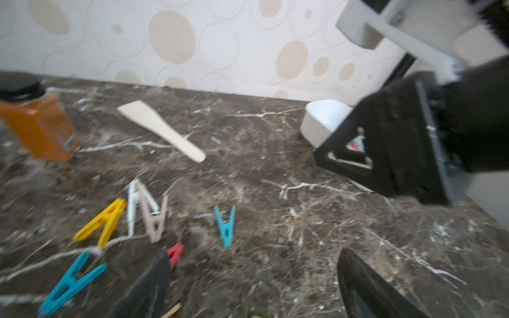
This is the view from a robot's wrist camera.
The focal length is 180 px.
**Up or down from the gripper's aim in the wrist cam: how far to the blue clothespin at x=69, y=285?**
Around 0.096 meters down, I think.

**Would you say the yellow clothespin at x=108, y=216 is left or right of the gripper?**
I'm going with left.

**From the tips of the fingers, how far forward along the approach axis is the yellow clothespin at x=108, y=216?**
Around 0.103 meters forward.

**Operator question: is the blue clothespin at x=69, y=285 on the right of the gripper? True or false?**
False

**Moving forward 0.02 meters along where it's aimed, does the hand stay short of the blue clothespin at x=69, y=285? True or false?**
True

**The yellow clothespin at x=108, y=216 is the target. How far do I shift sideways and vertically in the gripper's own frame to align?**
Go 0.176 meters left and 0.071 meters down.

